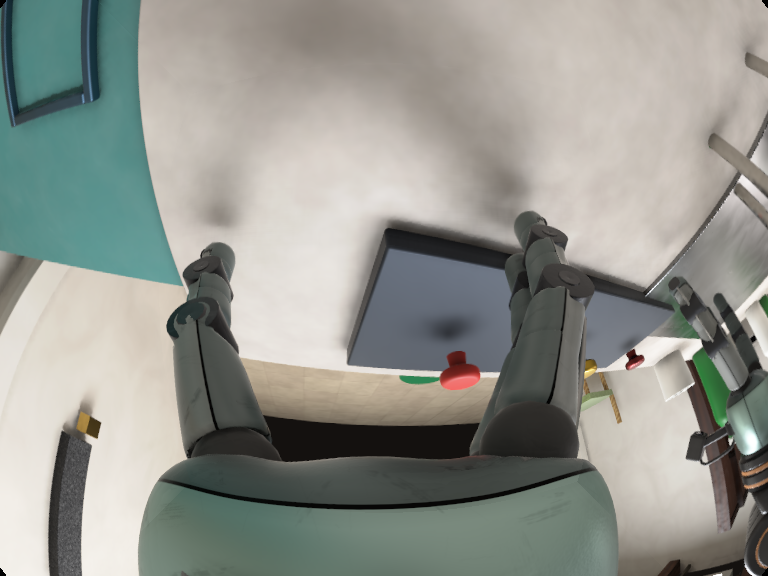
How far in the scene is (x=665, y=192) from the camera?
0.12 meters

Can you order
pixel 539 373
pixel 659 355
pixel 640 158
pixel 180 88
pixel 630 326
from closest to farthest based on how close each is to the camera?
pixel 539 373, pixel 180 88, pixel 640 158, pixel 630 326, pixel 659 355

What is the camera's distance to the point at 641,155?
101 mm

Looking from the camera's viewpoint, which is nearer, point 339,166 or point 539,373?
point 539,373

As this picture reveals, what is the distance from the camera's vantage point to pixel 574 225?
142 mm

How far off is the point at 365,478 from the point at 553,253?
0.283 feet

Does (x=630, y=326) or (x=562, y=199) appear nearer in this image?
(x=562, y=199)

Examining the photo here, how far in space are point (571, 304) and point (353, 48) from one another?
0.11 meters

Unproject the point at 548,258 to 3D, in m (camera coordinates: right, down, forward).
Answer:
(0.053, -0.010, 0.082)

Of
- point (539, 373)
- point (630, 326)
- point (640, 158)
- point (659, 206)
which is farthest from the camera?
point (630, 326)

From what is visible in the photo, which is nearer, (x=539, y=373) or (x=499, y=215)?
(x=539, y=373)

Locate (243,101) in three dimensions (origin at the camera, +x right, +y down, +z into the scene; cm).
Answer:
(-5.7, -7.5, 8.9)

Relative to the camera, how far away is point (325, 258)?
15.7cm

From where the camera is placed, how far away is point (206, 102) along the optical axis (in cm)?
8.5

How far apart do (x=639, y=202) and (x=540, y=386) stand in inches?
6.82

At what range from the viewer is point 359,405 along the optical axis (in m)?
3.06

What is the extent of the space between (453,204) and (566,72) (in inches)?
3.37

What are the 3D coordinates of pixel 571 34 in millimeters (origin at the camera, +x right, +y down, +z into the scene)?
(76, -103, 65)

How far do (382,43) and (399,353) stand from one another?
19.5 cm

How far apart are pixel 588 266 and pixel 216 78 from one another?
0.24 meters

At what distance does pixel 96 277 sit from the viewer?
662mm

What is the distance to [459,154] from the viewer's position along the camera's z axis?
113 mm

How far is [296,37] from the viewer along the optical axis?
0.07 meters
